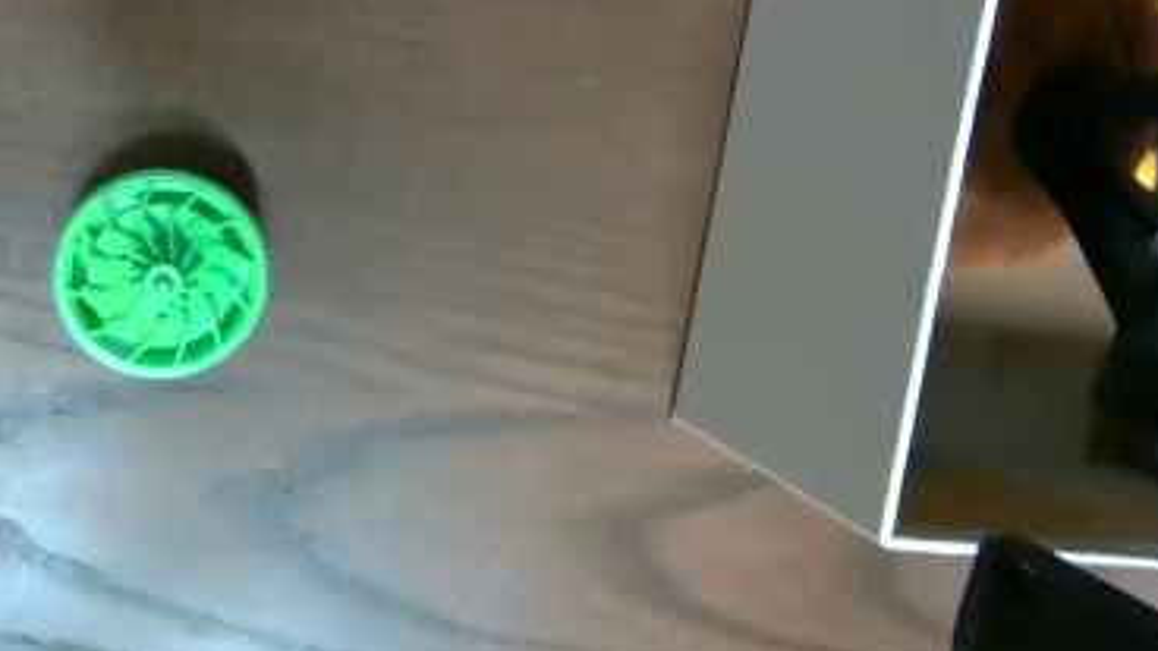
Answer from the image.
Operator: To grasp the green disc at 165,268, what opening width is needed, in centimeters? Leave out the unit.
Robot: 5.1
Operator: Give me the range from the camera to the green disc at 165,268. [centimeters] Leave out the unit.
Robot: 24.9
